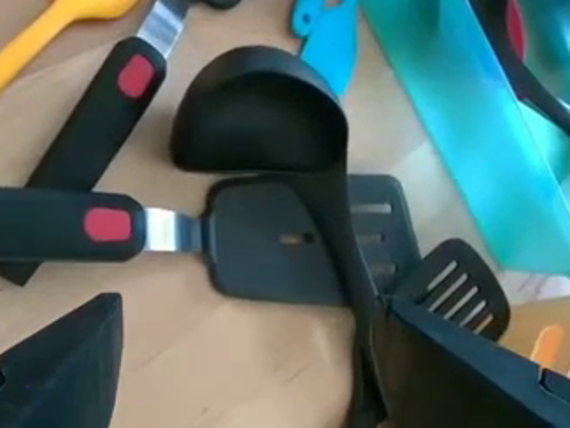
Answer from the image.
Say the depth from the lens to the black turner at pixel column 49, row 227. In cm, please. Approx. 19.0 centimetres.
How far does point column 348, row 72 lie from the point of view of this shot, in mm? Approx. 367 millimetres.
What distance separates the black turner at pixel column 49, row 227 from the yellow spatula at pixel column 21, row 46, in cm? Approx. 9.1 centimetres.
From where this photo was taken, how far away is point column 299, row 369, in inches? Approx. 12.5 inches.
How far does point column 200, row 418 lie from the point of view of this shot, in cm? Approx. 27.3 centimetres.
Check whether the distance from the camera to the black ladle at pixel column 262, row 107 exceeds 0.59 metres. No.
